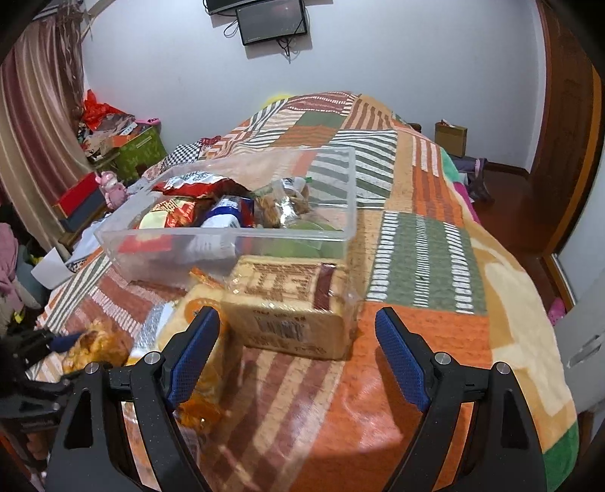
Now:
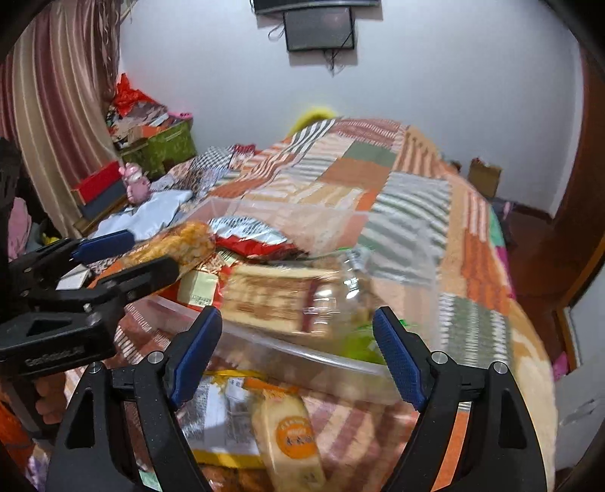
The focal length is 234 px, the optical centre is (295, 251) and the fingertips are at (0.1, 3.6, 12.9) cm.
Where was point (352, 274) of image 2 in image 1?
[283, 194]
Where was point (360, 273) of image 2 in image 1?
[291, 193]
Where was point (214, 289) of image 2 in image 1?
[165, 221]
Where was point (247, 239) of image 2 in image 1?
[195, 184]
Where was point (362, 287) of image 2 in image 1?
[298, 208]
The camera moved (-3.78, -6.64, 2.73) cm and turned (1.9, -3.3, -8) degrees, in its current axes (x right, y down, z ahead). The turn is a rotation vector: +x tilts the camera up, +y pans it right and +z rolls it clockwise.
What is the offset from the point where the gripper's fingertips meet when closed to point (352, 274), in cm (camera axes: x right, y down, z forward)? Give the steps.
In image 1: (283, 194)
Lens distortion: small
With the camera's turn undone = (283, 194) rotated by (-1.9, 3.3, 8) degrees = (304, 202)
Shift in y = 202 − 274 = -72 px
Pixels from centre = 202 − 251 = -49 px
Depth = (focal length × move down − pixels from centre × move ahead) / shift = (234 × (-6.64) − (-49) × 2.73) / (-72) = (-1553.76 − (-133.77)) / (-72) = -1419.99 / (-72) = 19.7 cm
Right of the camera = (x − centre x) × depth / focal length = (352 − 295) × 19.7 / 234 = 4.8 cm
Down from the camera = (y − centre y) × depth / focal length = (274 − 251) × 19.7 / 234 = 1.9 cm
Offset = (right, down, depth) − fingertips = (4.8, 1.9, 19.7) − (0.1, 3.6, 12.9) = (4.7, -1.7, 6.8) cm
Between the fingers? no
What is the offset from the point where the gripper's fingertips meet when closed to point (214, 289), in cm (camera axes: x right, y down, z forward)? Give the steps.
In image 1: (165, 221)
Lens distortion: too large to triangulate
Depth by eye ≈ 17.9 cm
Right of the camera ≈ -6.5 cm
Down from the camera ≈ 3.0 cm
Offset = (right, down, depth) − fingertips = (-6.5, 3.0, 17.9) − (0.1, 3.6, 12.9) = (-6.6, -0.6, 5.0) cm
Between the fingers? no
